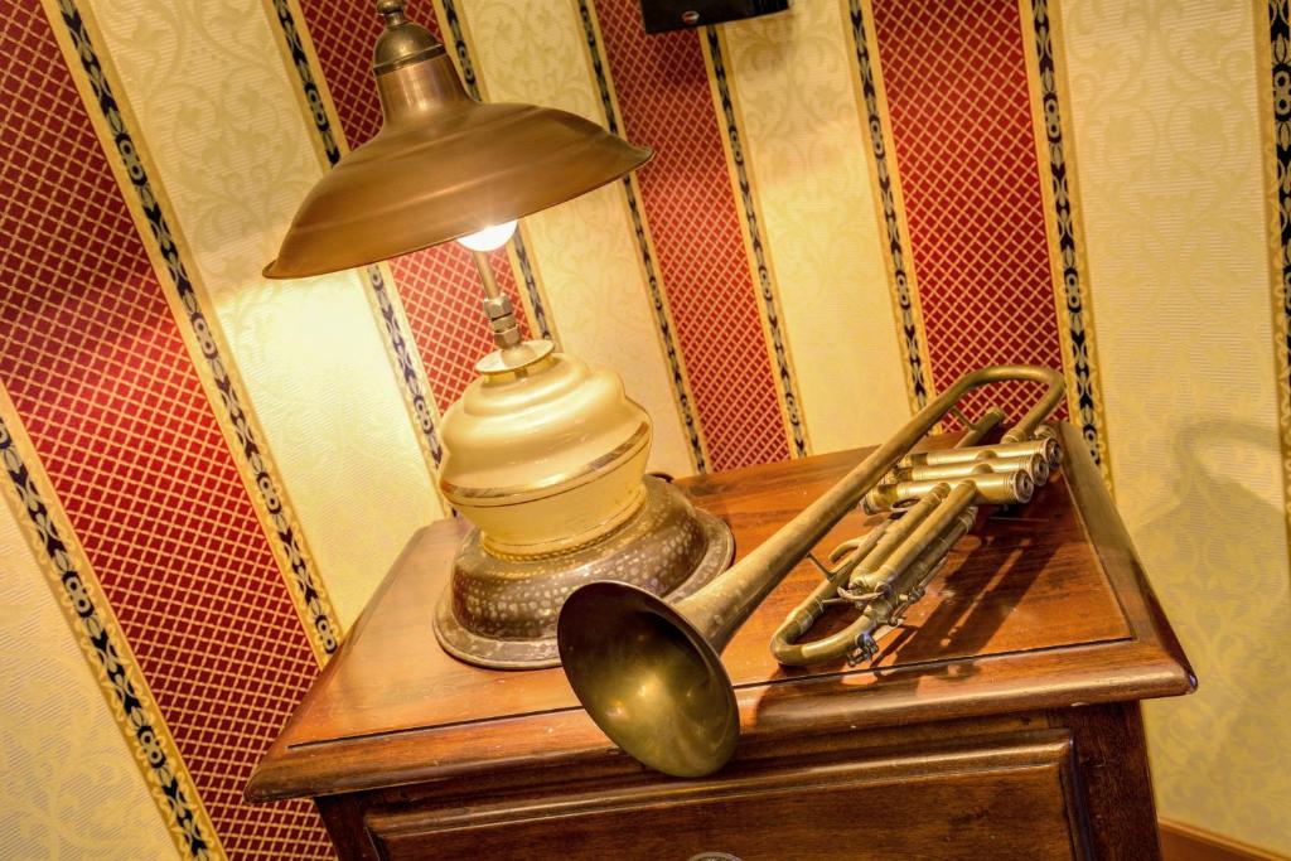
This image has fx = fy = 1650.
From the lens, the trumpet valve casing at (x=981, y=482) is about 1.025 m away.
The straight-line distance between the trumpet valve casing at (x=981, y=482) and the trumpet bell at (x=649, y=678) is 0.250 m.
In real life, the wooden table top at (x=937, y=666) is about 0.509 m long.
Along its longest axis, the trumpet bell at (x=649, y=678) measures 0.128 m.
